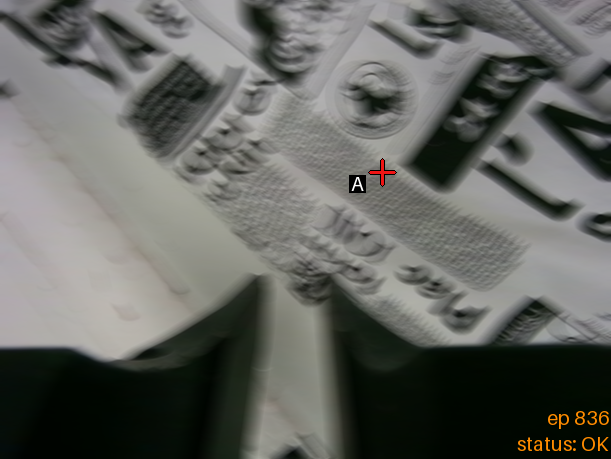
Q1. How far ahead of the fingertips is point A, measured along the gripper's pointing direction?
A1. About 4.2 inches, forward only.

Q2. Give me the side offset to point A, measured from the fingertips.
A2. Best guess: 2.1 inches to the right.

